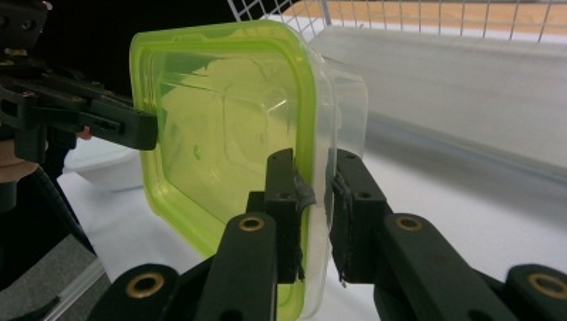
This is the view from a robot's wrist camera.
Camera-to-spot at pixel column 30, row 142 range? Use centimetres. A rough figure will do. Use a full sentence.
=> The camera depth at the spot at pixel column 30, row 142 is 19 centimeters.
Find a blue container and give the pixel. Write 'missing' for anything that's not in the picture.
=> missing
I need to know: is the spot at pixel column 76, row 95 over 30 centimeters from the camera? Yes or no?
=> No.
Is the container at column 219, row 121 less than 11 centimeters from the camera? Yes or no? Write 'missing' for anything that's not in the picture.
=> No.
